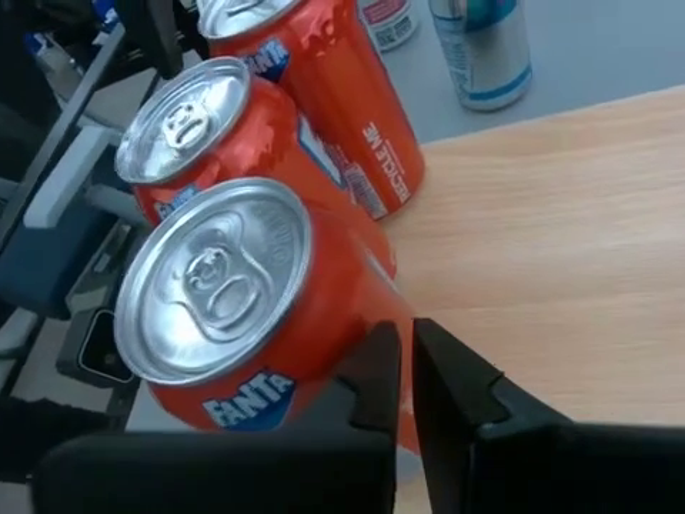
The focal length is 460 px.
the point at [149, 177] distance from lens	0.14 m.
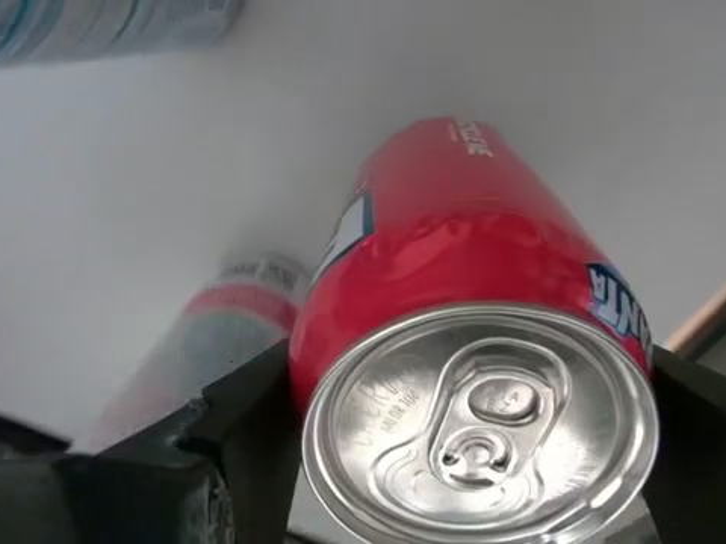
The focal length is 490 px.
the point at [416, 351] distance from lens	0.07 m.
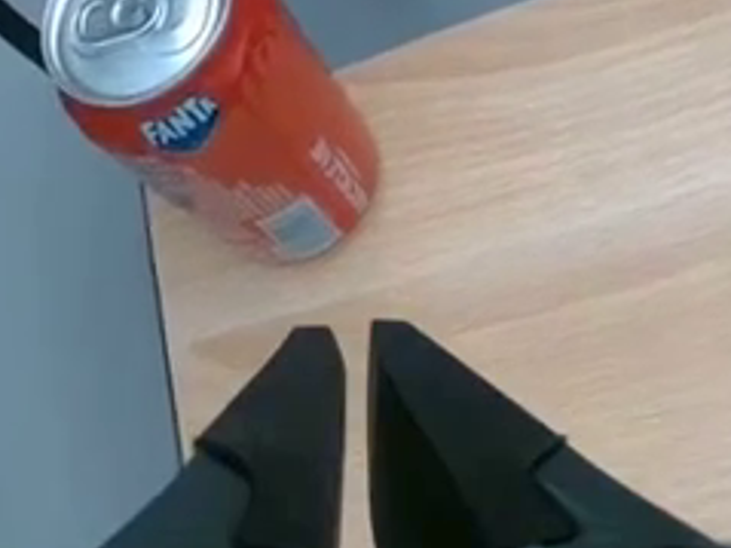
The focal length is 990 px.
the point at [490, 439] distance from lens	0.08 m.
